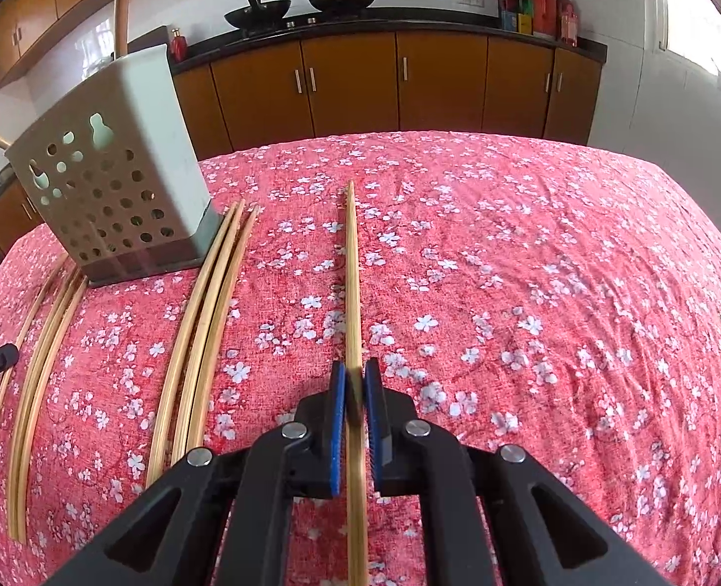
Along the viewing direction, how far away is pixel (491,207) in inches?
8 inches
Along the viewing direction, how far away is pixel (569,377) in inches?
5 inches
Along the viewing direction, how far away is pixel (531,258) in inches?
7 inches
